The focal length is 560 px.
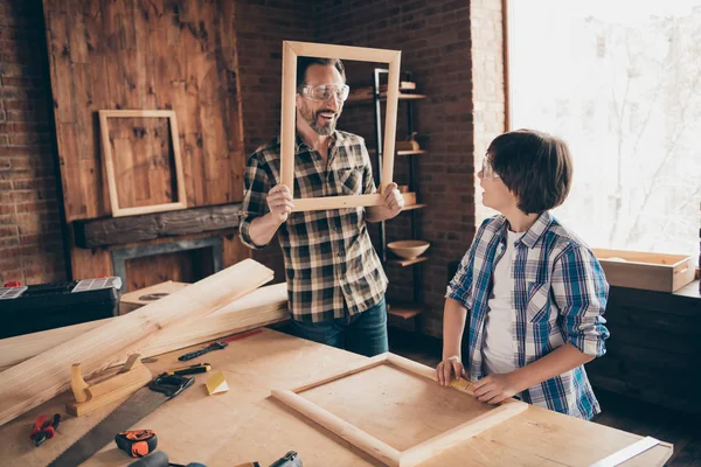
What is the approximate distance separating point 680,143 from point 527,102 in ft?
3.63

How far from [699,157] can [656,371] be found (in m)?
1.30

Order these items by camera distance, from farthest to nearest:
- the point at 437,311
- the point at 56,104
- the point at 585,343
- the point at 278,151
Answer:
the point at 437,311 → the point at 56,104 → the point at 278,151 → the point at 585,343

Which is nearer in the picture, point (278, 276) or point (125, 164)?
point (125, 164)

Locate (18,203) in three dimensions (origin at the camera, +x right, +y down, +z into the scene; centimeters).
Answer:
(-215, -19, 365)

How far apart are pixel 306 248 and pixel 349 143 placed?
453 mm

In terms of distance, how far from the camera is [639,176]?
3.64 m

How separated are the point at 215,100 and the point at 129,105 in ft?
2.21

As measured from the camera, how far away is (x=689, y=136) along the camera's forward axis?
133 inches

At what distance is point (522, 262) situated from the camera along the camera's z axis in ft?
5.04

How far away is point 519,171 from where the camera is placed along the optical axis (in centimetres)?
153

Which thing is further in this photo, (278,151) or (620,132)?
(620,132)

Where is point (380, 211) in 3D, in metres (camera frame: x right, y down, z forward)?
(0.11, -0.08, 2.16)

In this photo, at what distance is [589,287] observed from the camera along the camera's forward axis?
1.44 m

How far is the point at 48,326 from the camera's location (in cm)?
178

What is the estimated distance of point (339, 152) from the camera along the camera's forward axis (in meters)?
2.13

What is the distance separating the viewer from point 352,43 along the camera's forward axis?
4.94 m

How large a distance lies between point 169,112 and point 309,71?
2458 millimetres

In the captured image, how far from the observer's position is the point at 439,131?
14.0ft

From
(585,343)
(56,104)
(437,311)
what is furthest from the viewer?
(437,311)

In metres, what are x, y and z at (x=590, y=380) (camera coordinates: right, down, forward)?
(1.45, 0.89, 3.41)

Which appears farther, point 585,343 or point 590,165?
point 590,165

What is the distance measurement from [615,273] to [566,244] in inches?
79.5
